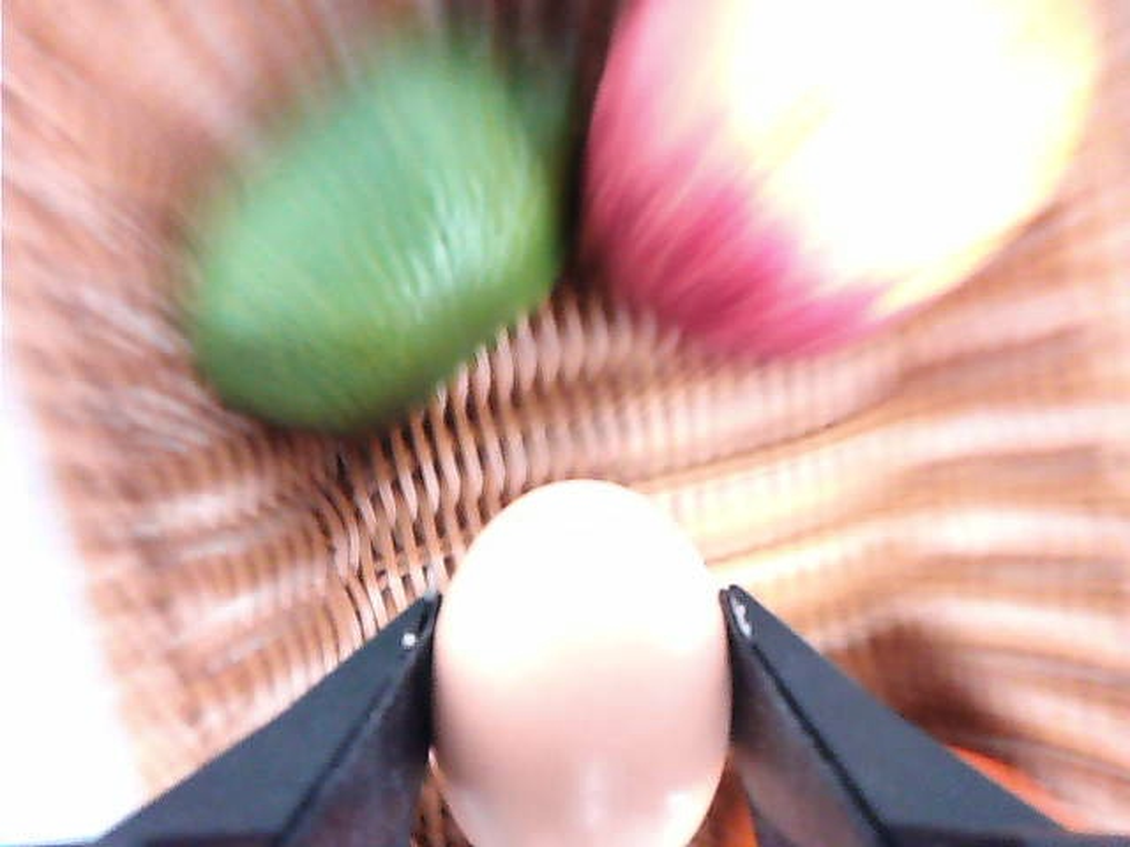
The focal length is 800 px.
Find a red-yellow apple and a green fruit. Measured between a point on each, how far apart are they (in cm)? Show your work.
Red-yellow apple: pixel (850, 159), depth ≈ 12.1 cm
Green fruit: pixel (371, 239), depth ≈ 13.4 cm
Difference across the image ≈ 7.6 cm
Depth difference = 13.4 - 12.1 = 1.3 cm
Distance = sqrt(difference across the image^2 + depth difference^2) = sqrt(7.6^2 + 1.3^2) = 7.7 cm
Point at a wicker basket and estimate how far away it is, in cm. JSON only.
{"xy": [528, 442], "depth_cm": 19.1}
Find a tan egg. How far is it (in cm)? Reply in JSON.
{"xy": [578, 664], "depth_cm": 9.5}
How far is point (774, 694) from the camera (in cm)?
9.4
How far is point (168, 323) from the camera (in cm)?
15.8
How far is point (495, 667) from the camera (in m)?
0.097
